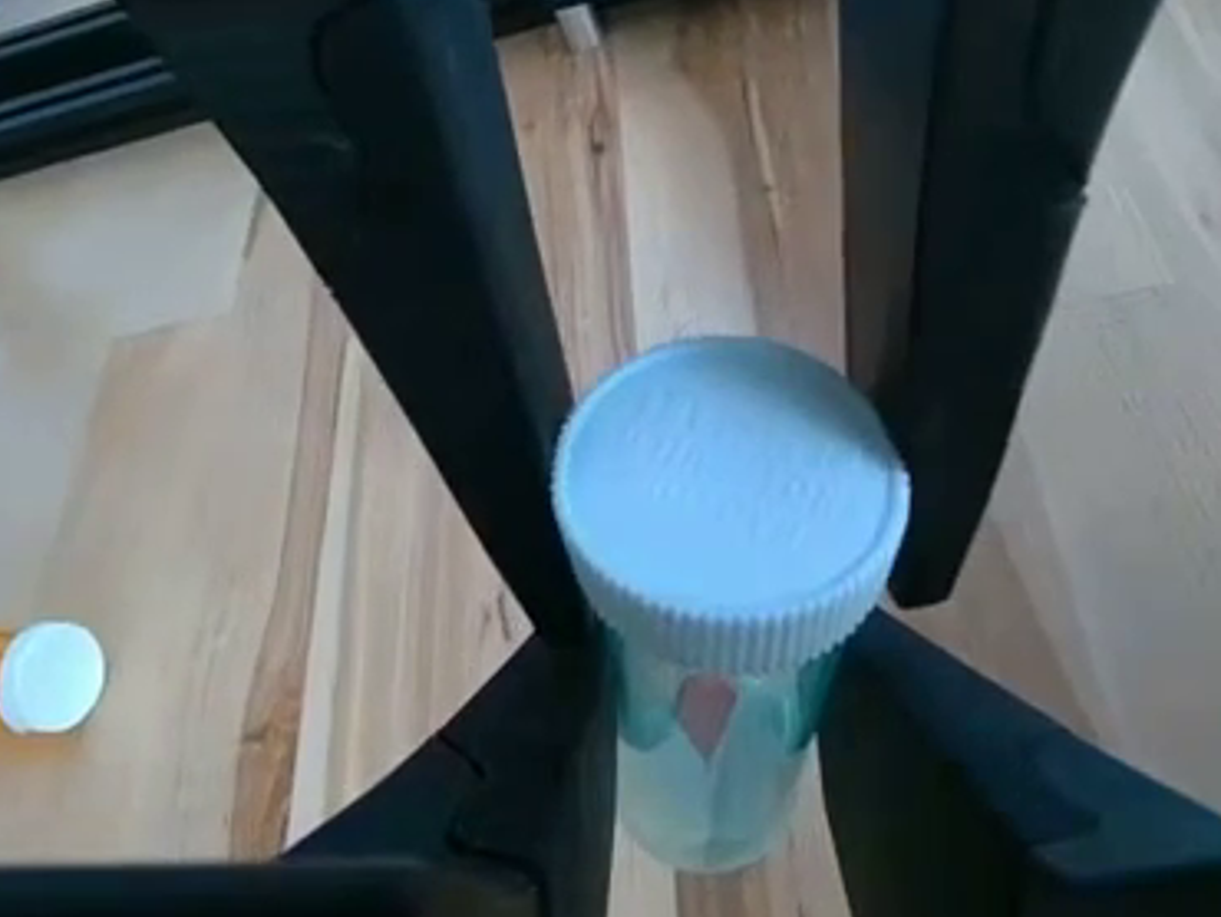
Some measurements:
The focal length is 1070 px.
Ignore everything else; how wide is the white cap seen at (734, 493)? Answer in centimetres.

2.6 centimetres wide.

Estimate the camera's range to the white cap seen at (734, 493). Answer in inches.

Close to 3.1 inches.

